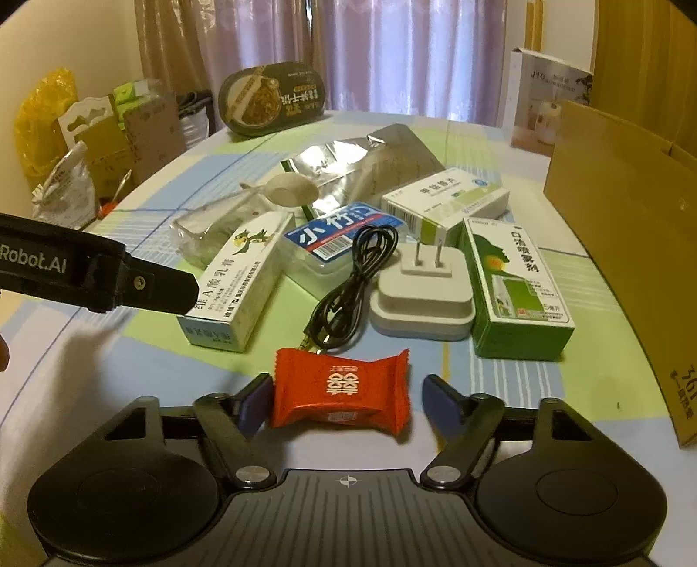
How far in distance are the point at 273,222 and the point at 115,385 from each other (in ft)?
0.542

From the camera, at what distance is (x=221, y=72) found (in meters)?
1.209

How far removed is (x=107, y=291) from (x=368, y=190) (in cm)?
23.1

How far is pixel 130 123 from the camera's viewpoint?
0.779 metres

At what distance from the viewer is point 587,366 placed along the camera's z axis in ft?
0.548

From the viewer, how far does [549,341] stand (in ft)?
0.530

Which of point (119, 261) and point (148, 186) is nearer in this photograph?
point (119, 261)

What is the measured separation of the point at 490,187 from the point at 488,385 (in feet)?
0.699

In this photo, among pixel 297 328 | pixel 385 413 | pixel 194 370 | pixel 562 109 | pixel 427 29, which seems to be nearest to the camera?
pixel 385 413

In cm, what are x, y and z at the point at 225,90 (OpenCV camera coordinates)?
(-19.9, -34.4, 42.4)

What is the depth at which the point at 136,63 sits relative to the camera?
1147 mm

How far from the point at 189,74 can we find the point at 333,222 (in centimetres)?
172.4

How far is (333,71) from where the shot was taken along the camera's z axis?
1.167 metres

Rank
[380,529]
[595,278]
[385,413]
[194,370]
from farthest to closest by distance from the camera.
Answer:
[595,278]
[194,370]
[385,413]
[380,529]

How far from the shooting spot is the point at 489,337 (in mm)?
167

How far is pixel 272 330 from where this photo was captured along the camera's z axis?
0.649ft

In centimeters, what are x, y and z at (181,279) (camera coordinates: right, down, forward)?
(-6.7, -0.9, 12.0)

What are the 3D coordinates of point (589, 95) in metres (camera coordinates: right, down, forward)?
(0.401, -0.342, 0.344)

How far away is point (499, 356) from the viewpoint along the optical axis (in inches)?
6.88

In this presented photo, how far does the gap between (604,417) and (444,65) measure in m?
1.446

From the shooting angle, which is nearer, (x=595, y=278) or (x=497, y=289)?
(x=497, y=289)

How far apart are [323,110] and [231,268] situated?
0.496 m

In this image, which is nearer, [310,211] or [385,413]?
[385,413]
